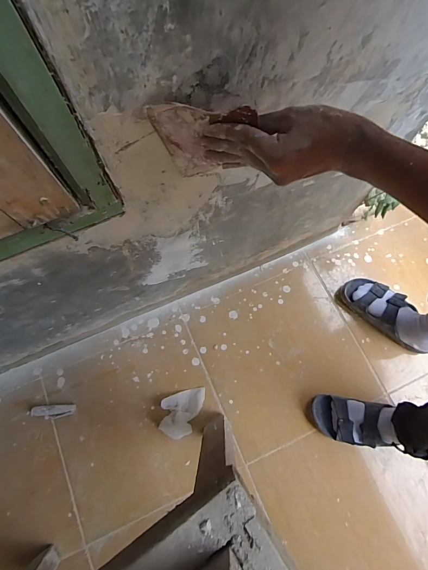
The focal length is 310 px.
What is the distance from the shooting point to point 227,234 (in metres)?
0.629

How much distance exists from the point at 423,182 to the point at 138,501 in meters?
0.826

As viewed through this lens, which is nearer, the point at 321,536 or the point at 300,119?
the point at 300,119

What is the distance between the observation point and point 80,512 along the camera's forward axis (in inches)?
27.99

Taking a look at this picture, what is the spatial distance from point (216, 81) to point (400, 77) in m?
0.277

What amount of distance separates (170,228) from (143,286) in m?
0.214

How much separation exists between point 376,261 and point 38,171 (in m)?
0.887

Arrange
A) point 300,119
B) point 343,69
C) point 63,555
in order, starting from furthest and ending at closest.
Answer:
point 63,555, point 343,69, point 300,119

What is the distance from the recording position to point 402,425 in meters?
0.656

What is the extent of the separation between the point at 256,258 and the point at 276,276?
0.318 ft

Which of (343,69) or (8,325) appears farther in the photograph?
(8,325)

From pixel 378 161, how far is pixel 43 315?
60.5 cm

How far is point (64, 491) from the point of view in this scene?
2.410 ft

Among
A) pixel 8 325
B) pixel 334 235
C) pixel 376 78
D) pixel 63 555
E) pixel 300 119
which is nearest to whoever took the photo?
pixel 300 119

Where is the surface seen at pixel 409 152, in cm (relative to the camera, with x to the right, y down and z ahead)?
(16.9, -11.5, 26.8)

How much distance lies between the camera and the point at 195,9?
0.236 meters

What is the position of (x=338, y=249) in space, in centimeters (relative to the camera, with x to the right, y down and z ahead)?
(36.9, -10.5, 92.0)

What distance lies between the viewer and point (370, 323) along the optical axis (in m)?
0.836

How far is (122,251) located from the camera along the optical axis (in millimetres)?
515

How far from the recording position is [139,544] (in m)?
0.327

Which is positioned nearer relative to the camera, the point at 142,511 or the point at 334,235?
the point at 142,511

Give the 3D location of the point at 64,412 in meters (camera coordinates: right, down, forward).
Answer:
(-0.371, 0.318, 0.772)

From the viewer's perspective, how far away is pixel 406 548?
2.241 ft
